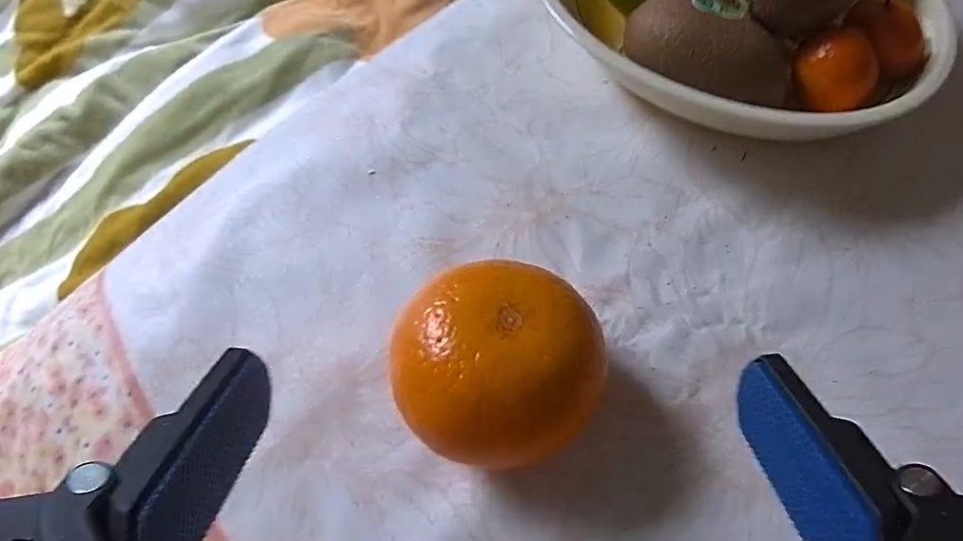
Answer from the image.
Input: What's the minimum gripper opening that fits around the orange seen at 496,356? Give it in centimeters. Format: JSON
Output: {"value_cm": 5.5}
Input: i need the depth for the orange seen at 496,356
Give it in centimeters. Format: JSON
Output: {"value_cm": 13.3}
